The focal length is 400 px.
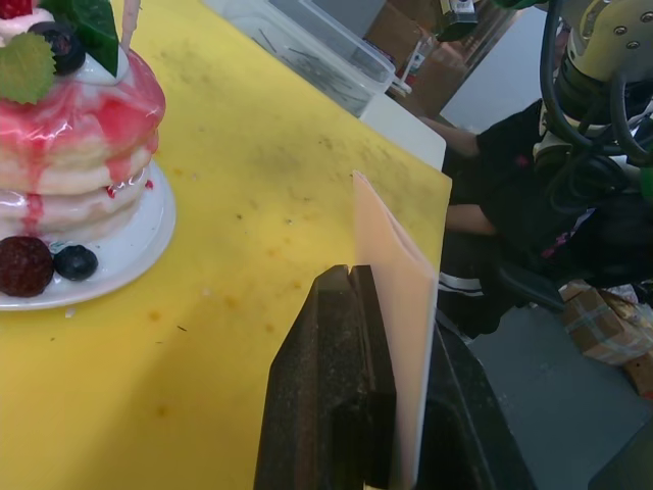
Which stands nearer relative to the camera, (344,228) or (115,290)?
(115,290)

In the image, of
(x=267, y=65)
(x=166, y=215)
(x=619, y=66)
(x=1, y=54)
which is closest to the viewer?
(x=1, y=54)

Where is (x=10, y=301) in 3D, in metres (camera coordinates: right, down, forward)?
(-0.106, 0.019, 0.132)

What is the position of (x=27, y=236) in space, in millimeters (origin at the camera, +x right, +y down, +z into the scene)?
(-103, -3, 136)

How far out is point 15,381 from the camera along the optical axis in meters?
0.126

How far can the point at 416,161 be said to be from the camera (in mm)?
445

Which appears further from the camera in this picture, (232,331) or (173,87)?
(173,87)

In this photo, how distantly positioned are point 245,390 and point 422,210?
25.5 centimetres

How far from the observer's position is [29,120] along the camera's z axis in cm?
11.6

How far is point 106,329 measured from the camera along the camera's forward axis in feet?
0.499

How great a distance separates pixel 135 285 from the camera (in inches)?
6.73

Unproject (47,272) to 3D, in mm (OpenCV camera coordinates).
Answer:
(-97, 9, 137)

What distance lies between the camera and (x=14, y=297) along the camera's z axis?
0.439ft

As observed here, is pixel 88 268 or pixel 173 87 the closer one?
pixel 88 268

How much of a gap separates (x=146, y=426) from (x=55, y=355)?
0.040m

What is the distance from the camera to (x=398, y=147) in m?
0.446

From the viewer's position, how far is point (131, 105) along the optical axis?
0.143m

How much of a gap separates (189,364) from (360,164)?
0.829ft

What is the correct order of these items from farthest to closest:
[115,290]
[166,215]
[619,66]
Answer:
[619,66]
[166,215]
[115,290]

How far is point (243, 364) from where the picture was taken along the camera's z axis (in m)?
0.172

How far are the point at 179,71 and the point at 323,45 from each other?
186mm

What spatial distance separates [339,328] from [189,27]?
1.298 ft

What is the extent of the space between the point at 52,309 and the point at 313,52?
381 millimetres
